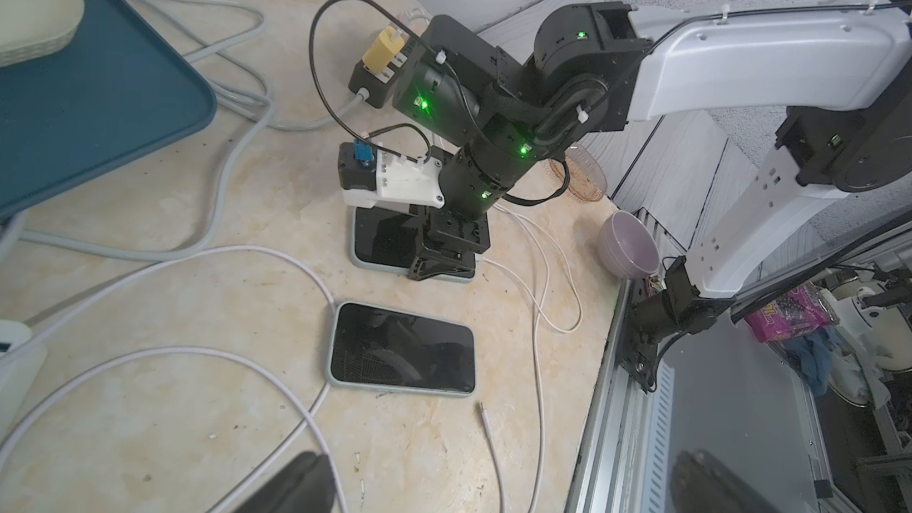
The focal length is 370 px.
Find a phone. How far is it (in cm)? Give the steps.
Pixel: (396, 350)
Edge pixels: (331, 341), (475, 364)
Size in pixels = √((475 - 331)² + (364 - 341)²) = 146 px
Physical size ≈ 14.5 cm
Distance from the camera = focal length × physical size / size in pixels = 370 × 14.5 / 146 = 36.7 cm
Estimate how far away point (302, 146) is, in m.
0.407
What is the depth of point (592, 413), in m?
0.467
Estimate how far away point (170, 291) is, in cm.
28.4
